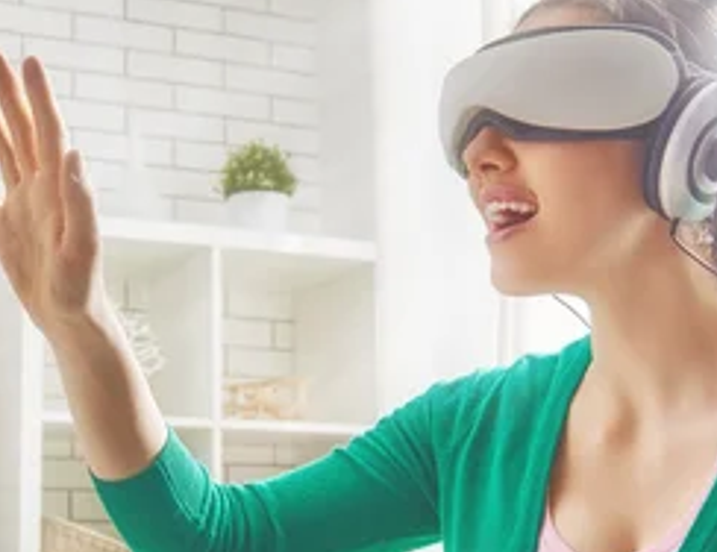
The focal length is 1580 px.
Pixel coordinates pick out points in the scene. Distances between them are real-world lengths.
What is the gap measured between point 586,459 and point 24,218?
50 cm

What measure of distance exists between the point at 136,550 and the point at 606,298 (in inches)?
17.7

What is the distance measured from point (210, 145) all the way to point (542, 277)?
2.91m

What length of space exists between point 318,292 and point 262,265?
260 mm

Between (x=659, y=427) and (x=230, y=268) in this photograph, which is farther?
(x=230, y=268)

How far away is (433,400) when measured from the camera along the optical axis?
148 centimetres

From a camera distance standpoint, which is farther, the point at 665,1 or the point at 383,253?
the point at 383,253

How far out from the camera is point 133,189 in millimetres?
3707

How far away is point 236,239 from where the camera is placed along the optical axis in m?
3.57

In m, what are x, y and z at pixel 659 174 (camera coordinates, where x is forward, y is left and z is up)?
(1.27, -0.24, 0.08)

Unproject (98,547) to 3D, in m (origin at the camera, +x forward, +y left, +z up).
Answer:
(3.30, 0.55, -0.57)

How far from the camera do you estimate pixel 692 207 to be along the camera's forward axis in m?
1.27

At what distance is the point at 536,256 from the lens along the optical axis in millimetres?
1306

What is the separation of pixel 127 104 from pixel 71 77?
155 millimetres

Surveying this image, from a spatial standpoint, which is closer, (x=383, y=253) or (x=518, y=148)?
(x=518, y=148)

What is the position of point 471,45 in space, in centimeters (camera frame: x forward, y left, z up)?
(328, -23, 46)

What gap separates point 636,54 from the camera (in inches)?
50.6

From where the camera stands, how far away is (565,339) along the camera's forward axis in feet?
9.68

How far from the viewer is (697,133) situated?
4.19 feet

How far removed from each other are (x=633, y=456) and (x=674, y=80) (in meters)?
0.30

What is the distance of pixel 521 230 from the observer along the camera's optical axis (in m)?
1.31
